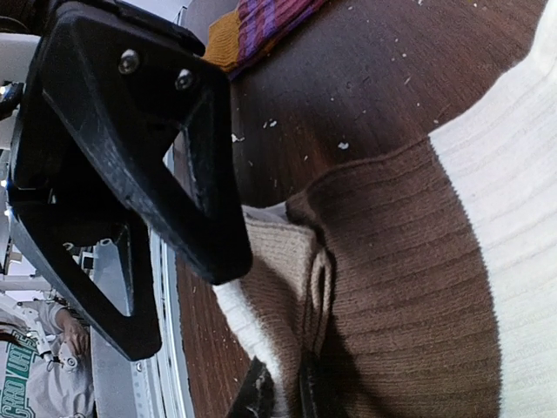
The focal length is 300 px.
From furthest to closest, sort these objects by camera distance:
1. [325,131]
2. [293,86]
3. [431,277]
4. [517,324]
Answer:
[293,86] → [325,131] → [431,277] → [517,324]

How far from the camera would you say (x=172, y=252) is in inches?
8.12

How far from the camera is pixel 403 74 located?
0.086 meters

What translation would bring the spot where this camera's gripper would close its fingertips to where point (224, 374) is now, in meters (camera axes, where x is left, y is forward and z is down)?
(0.030, 0.038, 0.028)

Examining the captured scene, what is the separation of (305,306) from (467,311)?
0.152 ft

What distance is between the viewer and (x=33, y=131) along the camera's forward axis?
7.0cm

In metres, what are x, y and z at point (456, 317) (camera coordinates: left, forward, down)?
(-0.044, 0.062, 0.028)

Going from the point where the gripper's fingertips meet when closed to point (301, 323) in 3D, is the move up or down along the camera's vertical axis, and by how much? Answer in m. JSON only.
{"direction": "up", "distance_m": 0.020}

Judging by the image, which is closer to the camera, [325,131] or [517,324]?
[517,324]

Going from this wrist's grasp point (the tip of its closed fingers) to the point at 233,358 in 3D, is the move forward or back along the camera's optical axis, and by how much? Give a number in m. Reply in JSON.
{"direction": "forward", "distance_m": 0.034}

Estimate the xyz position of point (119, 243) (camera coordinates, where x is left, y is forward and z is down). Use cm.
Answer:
(7.0, 11.4, 1.6)

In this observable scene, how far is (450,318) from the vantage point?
63 mm

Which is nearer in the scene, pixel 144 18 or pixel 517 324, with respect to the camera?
pixel 517 324

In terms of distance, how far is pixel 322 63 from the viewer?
0.118 meters

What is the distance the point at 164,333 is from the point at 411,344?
0.598 feet

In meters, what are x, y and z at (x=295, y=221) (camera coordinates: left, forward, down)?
(-0.005, 0.111, 0.005)

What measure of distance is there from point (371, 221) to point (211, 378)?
0.399 ft

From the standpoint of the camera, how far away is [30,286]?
30.33 inches

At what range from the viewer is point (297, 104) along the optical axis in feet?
0.411

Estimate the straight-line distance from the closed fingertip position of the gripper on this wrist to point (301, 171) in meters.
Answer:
0.072

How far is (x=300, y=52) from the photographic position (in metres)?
0.132

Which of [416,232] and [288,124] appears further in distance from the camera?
[288,124]

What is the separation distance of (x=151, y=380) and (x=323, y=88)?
24.8 centimetres

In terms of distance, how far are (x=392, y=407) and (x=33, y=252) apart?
0.125 m

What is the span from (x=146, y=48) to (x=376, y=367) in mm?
111

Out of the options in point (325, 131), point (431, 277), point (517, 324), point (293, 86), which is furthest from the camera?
point (293, 86)

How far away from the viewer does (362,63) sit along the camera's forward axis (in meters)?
0.101
